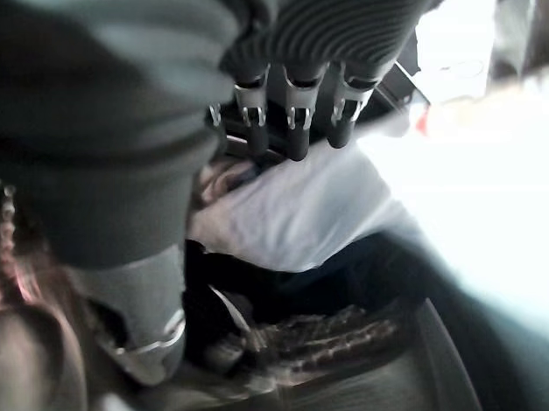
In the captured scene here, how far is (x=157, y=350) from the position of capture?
0.09 m

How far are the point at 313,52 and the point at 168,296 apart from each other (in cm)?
7.8

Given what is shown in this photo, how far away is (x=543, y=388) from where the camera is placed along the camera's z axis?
0.529ft

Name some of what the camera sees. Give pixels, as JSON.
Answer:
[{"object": "white cloth", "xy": [293, 215]}]

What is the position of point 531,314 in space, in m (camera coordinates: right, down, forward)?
(0.156, 0.067, 0.171)

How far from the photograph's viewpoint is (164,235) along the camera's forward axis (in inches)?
2.66

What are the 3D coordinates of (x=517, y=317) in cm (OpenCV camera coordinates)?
(15.1, 7.0, 17.4)

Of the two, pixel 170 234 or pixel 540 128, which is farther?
pixel 540 128

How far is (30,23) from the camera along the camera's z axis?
0.122 feet

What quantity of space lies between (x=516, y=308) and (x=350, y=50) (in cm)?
19.6

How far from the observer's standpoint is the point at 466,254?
0.18 meters

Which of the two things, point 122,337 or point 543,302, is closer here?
point 122,337

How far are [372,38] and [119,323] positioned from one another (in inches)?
4.07

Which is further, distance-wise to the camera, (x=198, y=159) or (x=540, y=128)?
(x=540, y=128)

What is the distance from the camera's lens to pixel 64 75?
0.133 feet

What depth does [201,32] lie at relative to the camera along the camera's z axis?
0.05 meters

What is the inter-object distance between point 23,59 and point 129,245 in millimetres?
38

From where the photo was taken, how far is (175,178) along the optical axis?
2.37 inches
